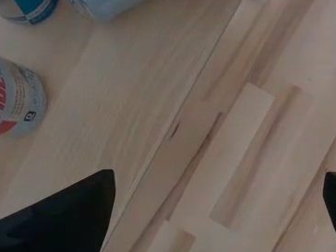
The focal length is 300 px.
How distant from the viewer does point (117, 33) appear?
0.797ft

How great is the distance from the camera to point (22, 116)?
21.7cm

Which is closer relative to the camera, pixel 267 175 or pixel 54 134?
pixel 54 134

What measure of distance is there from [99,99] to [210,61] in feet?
0.613

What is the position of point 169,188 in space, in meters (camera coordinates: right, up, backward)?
(0.003, -0.080, -0.380)

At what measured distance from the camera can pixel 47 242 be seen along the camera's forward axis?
0.068 m

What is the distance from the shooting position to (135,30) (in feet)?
0.794

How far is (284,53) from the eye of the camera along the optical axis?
14.71 inches

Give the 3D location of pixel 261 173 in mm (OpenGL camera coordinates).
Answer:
(120, -60, -371)

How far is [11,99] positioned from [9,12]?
71mm

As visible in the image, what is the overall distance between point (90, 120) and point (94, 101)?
0.016m

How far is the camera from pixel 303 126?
14.48 inches

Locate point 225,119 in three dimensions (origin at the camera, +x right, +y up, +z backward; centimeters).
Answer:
(7.4, 0.8, -37.7)

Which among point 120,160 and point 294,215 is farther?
point 294,215

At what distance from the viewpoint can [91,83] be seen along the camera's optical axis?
0.243m

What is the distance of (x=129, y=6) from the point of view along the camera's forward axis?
0.227 metres

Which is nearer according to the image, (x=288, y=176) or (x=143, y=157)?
(x=143, y=157)

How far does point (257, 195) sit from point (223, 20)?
230mm

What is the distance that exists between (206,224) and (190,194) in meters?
0.044

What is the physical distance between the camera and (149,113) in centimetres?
23.8

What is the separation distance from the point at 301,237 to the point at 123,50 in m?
0.313
